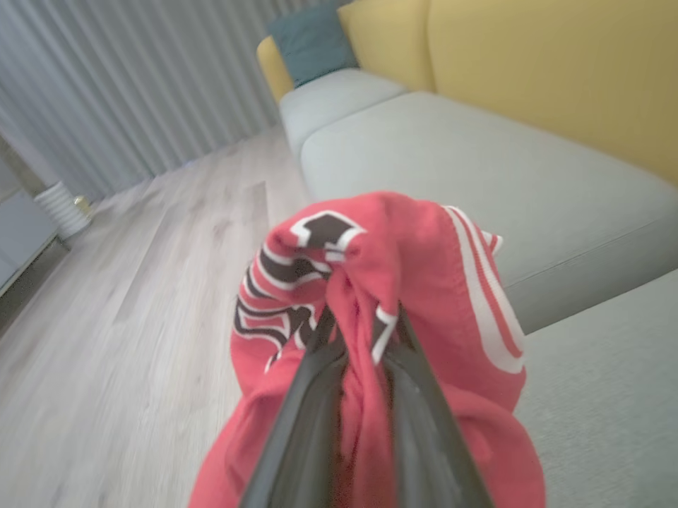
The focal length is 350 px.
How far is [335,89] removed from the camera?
5.915 feet

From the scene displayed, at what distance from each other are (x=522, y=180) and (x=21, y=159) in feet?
10.69

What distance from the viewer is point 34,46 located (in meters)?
2.72

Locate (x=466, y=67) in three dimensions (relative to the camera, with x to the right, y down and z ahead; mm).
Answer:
(401, -588, 1073)

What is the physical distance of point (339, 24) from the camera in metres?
2.27

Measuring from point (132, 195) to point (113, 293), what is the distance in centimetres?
173.3

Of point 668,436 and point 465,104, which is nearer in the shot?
point 668,436

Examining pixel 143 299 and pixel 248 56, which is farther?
pixel 248 56

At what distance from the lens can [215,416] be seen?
905 mm

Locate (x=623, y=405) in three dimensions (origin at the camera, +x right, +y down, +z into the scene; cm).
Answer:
(24.7, 13.1, 27.0)

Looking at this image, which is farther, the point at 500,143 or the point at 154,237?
the point at 154,237

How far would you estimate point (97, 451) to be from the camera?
0.95 metres

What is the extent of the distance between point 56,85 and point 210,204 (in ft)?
6.36

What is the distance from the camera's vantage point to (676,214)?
1.571ft

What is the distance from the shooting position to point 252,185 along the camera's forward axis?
2212 millimetres

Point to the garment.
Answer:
(397, 260)

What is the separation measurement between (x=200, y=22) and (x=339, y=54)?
4.526 feet

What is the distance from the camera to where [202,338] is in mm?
1181
